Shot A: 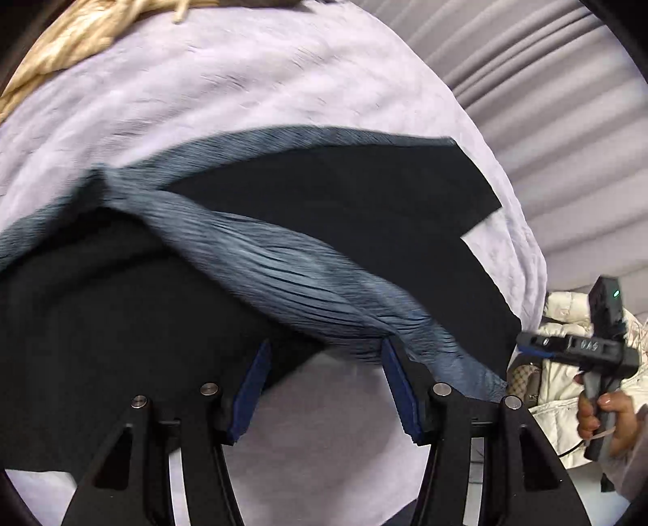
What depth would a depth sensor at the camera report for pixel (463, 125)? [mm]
370
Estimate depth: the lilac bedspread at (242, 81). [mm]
168
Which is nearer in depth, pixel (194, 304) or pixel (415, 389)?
pixel (415, 389)
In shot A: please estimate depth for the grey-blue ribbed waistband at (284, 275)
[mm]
126
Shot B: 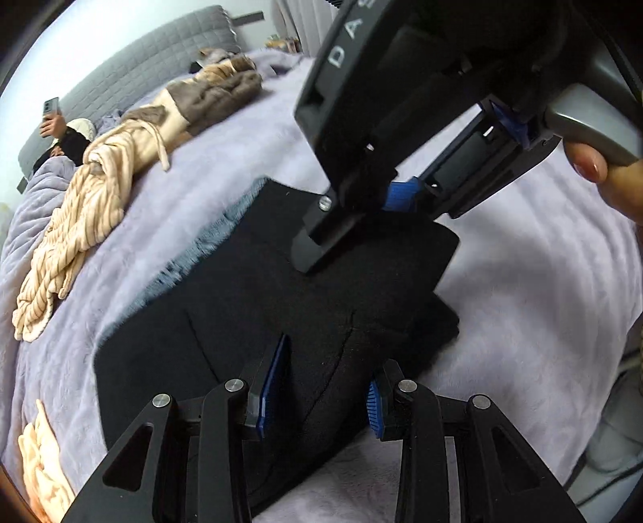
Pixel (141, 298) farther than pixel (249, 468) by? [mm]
72
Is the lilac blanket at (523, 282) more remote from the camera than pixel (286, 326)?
Yes
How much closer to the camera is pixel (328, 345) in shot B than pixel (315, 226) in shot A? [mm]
48
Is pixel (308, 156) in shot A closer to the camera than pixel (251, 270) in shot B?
No
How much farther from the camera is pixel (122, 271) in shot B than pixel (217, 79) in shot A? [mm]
95
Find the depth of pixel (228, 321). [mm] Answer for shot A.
131
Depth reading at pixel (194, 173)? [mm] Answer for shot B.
311
